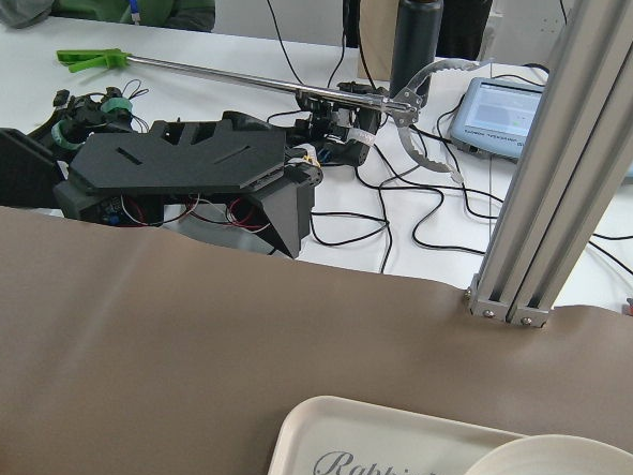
[request] Camera-to-point at column 613, row 24 range?
[1] 15.1 cm
[2] 26.0 cm
[3] 8.8 cm
[reply] [2]
[request] the depth at the point at column 583, row 72?
[1] 28.1 cm
[2] 49.7 cm
[reply] [1]
[request] What's the camera depth reading for the point at column 589, row 30?
[1] 55.5 cm
[2] 26.5 cm
[reply] [2]
[request] For this image, determine the depth of the point at column 545, row 214.
[1] 35.2 cm
[2] 153.3 cm
[3] 73.4 cm
[reply] [1]
[request] Which of the point at column 422, row 411 and the point at column 106, row 147 is at the greater distance from the camera?
[1] the point at column 106, row 147
[2] the point at column 422, row 411
[reply] [1]
[request] What distance separates the point at column 505, row 214 from the point at column 545, row 214?
[1] 2.9 cm
[2] 0.6 cm
[3] 1.3 cm
[reply] [1]
[request] Please tell me the depth of the point at column 505, row 214 as seen from the camera.
[1] 22.1 cm
[2] 36.9 cm
[3] 13.2 cm
[4] 61.5 cm
[reply] [2]
[request] What is the Euclidean distance between the point at column 613, row 24 and the point at column 583, row 72?
[1] 1.6 cm
[2] 2.9 cm
[reply] [2]
